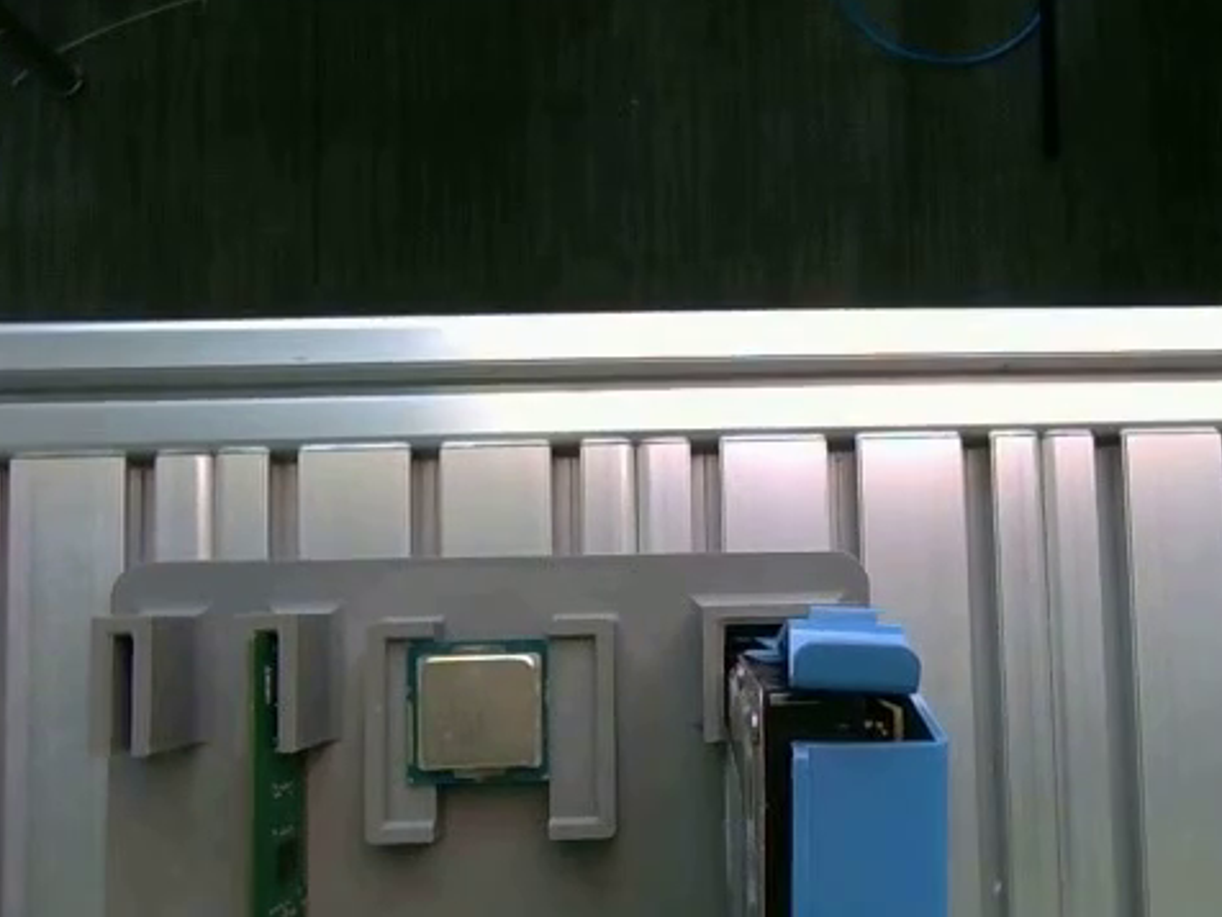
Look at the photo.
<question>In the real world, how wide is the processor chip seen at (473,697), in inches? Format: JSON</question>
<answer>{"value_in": 1.3}</answer>
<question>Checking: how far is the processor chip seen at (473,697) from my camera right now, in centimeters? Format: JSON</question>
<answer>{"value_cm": 26.2}</answer>
